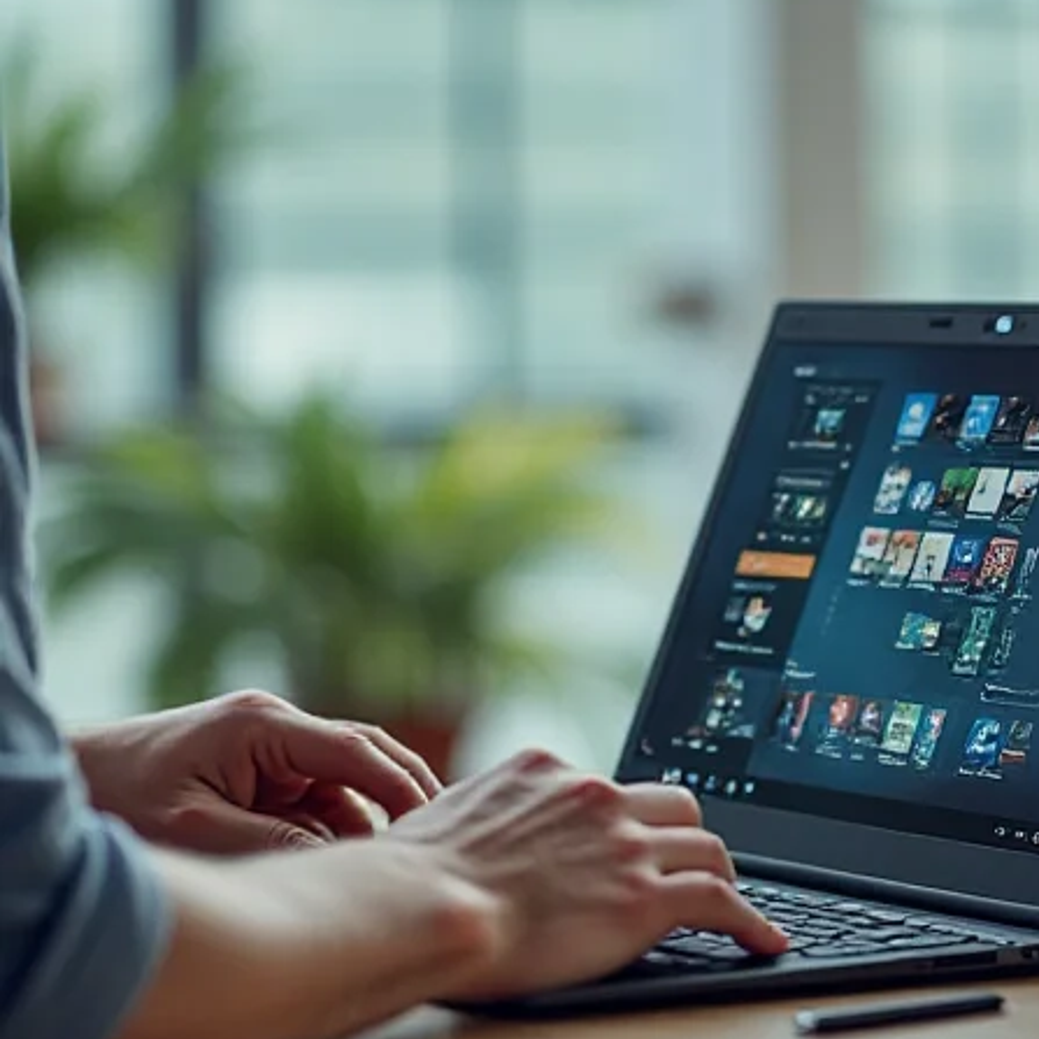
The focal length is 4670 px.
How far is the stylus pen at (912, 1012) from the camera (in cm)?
151.1
